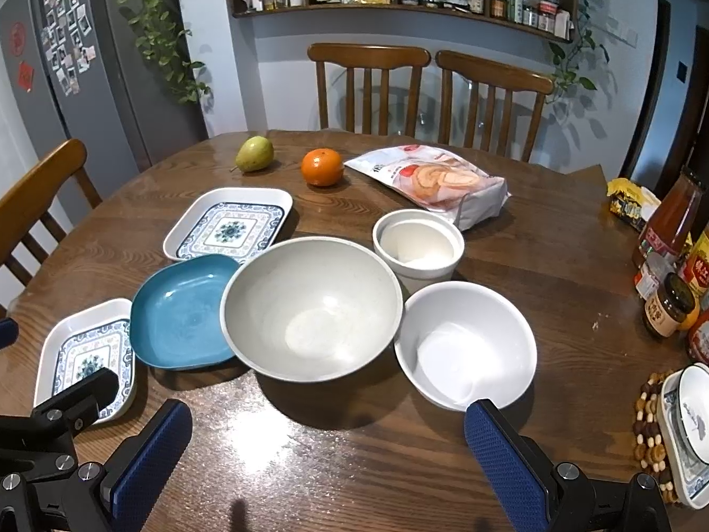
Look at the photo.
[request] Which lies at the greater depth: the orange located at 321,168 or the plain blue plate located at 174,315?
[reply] the orange
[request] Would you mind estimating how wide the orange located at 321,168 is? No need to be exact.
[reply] roughly 59 mm
